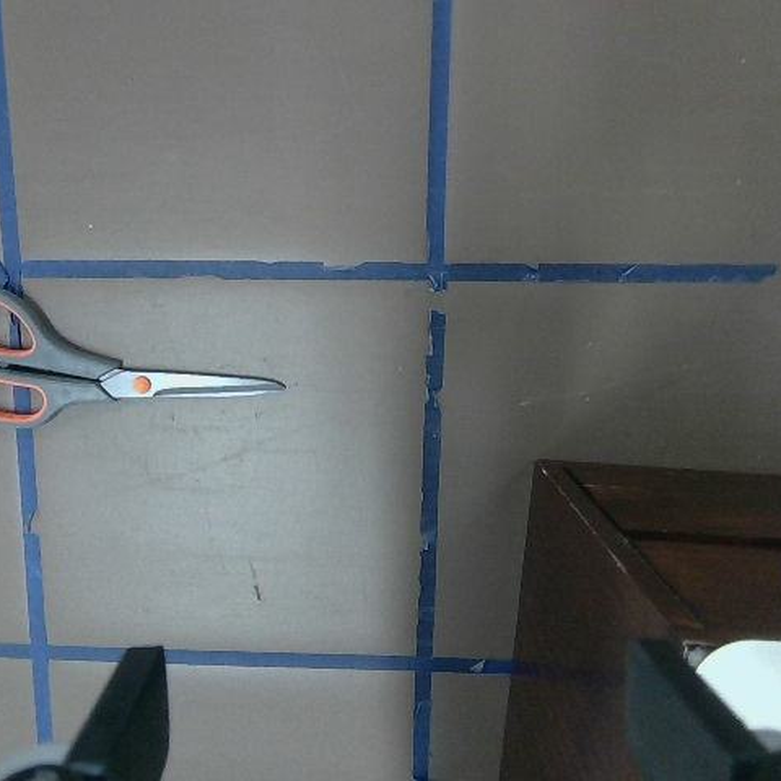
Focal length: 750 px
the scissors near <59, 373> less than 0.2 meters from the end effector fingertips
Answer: no
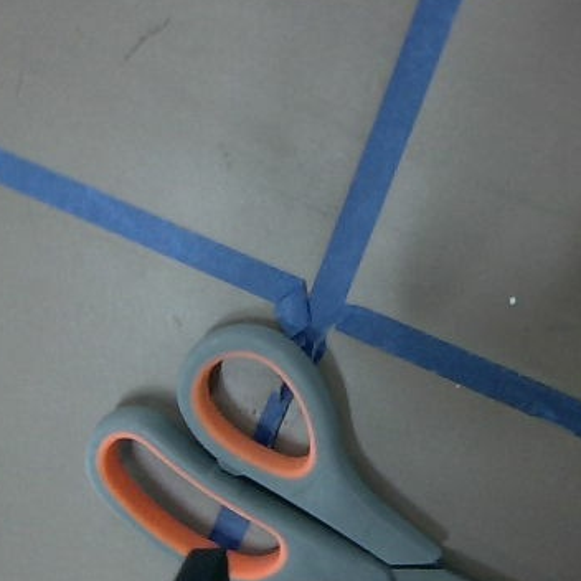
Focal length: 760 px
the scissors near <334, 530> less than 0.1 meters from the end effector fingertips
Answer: yes
